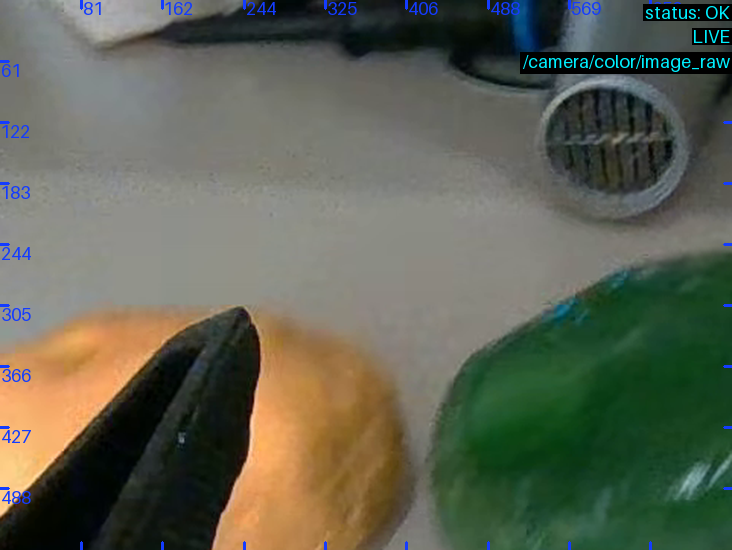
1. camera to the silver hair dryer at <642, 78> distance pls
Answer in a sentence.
The camera is separated from the silver hair dryer at <642, 78> by 31.2 cm.
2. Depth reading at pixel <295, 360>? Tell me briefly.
The photo places pixel <295, 360> at a depth of 20.2 cm.
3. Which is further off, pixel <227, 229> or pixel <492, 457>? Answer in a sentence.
Of the two, pixel <227, 229> and pixel <492, 457>, the farther is pixel <227, 229>.
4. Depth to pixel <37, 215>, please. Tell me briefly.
From the lens, pixel <37, 215> is about 35.5 cm away.
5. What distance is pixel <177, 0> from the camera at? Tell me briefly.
Along the camera's viewing axis, pixel <177, 0> is 51.6 cm out.
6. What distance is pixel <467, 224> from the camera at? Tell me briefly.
Pixel <467, 224> is at a depth of 33.6 cm.
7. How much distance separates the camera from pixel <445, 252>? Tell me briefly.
The depth of pixel <445, 252> is 32.2 cm.
